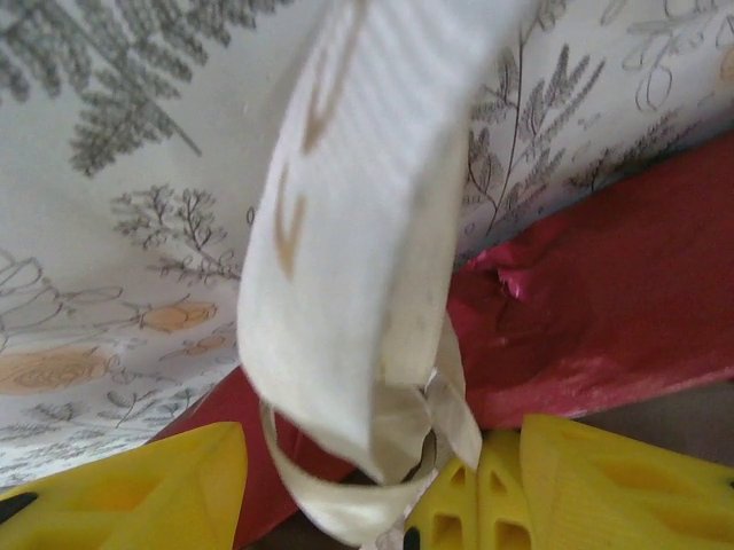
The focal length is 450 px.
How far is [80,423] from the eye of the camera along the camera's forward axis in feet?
0.539

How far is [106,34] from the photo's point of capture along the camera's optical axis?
49 mm

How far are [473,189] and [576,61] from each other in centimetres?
3.9

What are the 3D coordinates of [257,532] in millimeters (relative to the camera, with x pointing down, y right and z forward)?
(67, -30, 116)

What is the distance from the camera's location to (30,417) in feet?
0.463

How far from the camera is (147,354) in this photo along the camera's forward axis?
132mm

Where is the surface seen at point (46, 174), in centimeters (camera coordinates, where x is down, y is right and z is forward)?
(-1.4, -4.6, 6.3)

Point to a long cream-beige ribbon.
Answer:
[356, 229]

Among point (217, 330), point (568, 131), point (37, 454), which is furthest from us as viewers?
point (37, 454)

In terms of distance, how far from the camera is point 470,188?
11.4cm

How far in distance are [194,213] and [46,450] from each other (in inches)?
6.30

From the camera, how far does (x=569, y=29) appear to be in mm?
76

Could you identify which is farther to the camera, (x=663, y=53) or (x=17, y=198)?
(x=663, y=53)

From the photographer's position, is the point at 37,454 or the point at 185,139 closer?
the point at 185,139

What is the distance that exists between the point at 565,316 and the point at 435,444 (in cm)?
4.9

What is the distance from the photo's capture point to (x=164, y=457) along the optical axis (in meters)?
0.075

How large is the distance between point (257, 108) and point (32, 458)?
195 millimetres

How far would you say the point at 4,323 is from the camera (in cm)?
9.1
